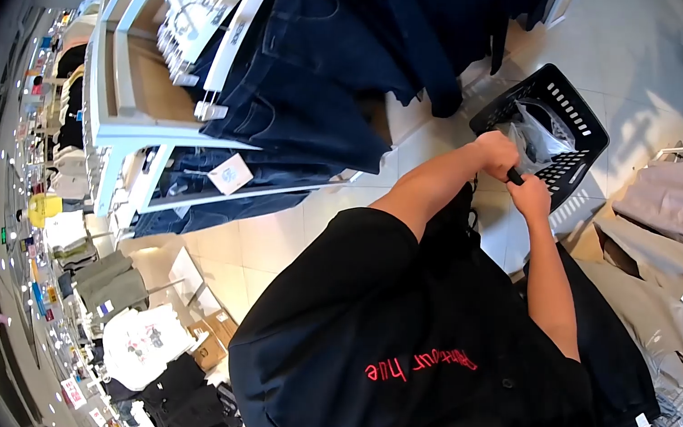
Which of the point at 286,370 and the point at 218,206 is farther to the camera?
the point at 218,206

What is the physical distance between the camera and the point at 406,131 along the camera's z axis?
53.33 inches

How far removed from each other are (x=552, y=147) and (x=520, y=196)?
1.836ft

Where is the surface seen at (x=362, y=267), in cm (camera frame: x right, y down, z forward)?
(1.8, 4.7, 24.0)

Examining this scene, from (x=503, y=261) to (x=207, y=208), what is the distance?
4.392ft

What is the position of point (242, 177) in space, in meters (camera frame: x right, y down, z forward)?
(-0.263, -0.097, 0.703)

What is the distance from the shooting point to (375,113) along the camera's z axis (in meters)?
1.347

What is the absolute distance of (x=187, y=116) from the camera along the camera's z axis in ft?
1.455

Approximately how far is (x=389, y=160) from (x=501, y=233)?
70.7 cm

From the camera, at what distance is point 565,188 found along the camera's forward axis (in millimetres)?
700

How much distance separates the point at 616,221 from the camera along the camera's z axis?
32.04 inches

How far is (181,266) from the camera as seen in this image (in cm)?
227.6

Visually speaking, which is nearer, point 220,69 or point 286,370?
point 286,370

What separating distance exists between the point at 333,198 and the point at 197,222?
909 millimetres

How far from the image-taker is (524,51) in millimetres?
1062

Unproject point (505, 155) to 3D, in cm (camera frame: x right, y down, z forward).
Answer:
(32.8, -12.1, 48.5)

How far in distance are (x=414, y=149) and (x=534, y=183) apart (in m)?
0.978

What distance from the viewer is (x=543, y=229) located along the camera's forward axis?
427 millimetres

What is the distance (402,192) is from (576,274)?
83.1 centimetres

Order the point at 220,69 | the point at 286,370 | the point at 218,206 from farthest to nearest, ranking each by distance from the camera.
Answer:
the point at 218,206, the point at 220,69, the point at 286,370

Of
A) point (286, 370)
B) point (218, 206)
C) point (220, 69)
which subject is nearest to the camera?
point (286, 370)

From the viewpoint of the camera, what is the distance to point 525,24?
3.164 feet

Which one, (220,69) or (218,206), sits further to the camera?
(218,206)
